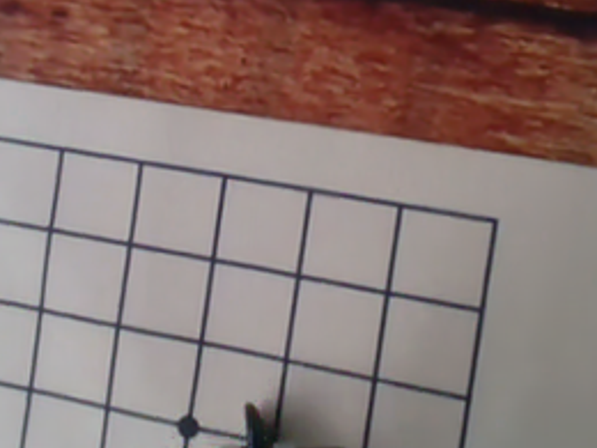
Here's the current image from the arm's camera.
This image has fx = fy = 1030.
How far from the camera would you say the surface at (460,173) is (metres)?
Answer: 0.257 metres from the camera.
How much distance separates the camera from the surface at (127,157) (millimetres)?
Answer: Estimated at 276 millimetres.
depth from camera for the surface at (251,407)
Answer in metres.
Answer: Estimated at 0.270 metres.
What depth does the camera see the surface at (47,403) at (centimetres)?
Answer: 28.6 centimetres or so.
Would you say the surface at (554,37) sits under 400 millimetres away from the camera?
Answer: yes
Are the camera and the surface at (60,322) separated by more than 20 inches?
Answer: no
